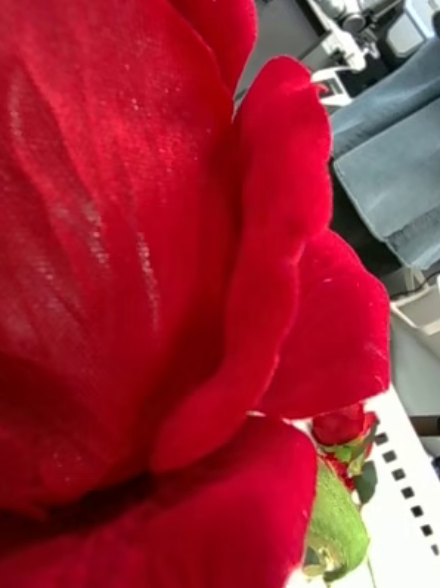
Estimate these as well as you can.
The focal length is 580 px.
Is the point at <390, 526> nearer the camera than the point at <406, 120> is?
yes
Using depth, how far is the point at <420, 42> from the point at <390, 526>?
4.8 feet
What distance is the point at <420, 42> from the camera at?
5.6 feet
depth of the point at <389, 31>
5.8 feet
